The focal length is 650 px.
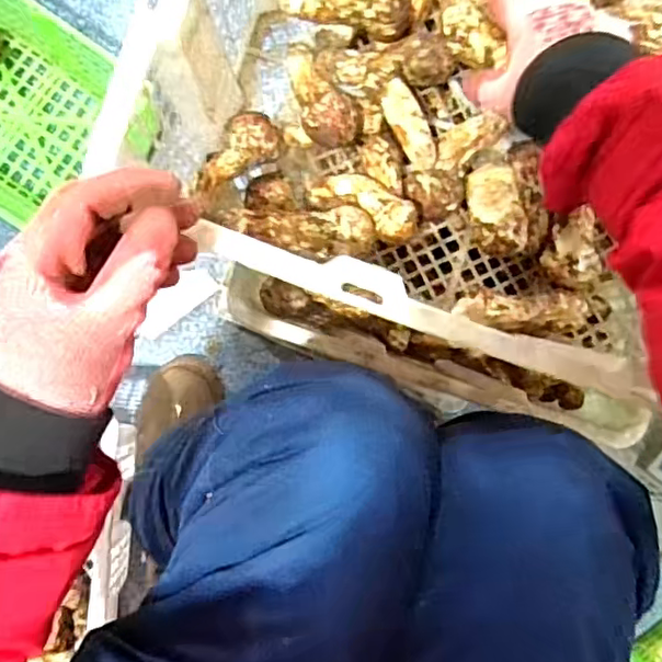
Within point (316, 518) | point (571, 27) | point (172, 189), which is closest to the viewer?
point (172, 189)

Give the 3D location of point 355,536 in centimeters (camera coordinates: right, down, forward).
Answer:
(1.3, 11.2, 35.4)

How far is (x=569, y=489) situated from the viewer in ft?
1.16

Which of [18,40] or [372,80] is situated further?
[18,40]

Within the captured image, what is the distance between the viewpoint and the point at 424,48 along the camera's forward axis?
0.48 m

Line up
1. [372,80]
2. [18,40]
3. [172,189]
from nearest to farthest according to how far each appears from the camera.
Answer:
1. [172,189]
2. [372,80]
3. [18,40]

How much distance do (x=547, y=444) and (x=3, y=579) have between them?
0.907 ft

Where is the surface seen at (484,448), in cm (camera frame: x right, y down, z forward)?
(9.0, 6.9, 38.0)

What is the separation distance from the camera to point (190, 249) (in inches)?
12.88

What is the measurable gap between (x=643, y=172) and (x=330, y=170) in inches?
9.86

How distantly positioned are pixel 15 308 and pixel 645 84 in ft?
0.99

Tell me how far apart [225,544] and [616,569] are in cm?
21.9

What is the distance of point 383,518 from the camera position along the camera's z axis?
359 mm

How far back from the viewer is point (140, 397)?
809 millimetres

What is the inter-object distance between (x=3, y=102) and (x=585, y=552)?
32.73 inches

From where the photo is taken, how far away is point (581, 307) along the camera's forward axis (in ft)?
1.59

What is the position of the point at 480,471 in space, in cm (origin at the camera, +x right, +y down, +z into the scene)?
(8.5, 8.0, 36.8)

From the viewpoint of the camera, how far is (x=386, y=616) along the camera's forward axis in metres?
0.37

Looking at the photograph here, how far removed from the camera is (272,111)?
50.3 centimetres

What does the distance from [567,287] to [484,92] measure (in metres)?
0.16

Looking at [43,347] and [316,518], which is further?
[316,518]

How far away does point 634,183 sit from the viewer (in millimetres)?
329

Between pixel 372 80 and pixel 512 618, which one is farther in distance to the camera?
pixel 372 80
